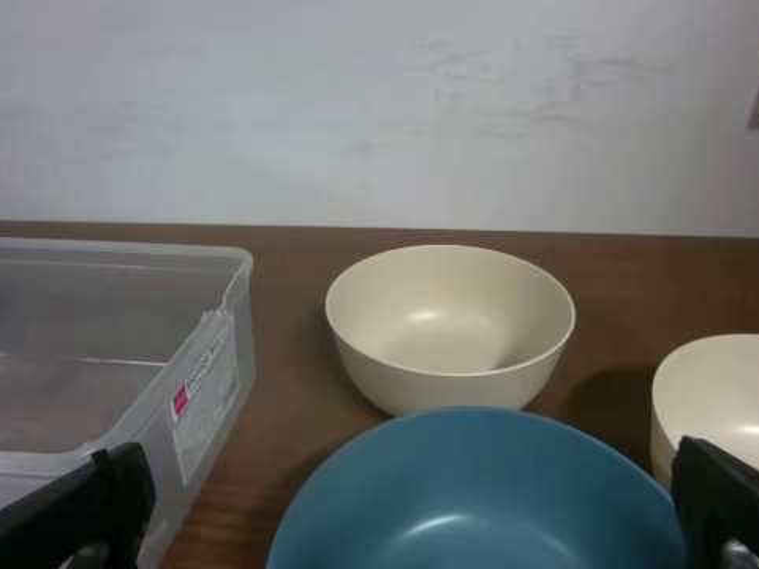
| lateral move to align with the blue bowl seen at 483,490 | right: 4.3 cm |
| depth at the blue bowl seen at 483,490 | 26.3 cm |
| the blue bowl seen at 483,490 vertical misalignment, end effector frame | down: 13.6 cm |
